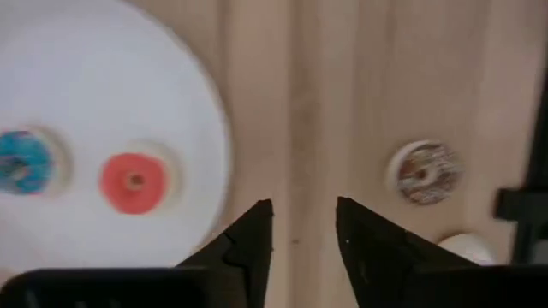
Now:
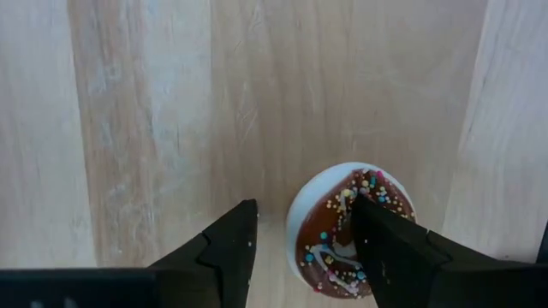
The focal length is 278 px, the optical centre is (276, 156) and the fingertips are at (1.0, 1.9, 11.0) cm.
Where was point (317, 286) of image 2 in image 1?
[408, 196]
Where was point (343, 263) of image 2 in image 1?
[421, 187]
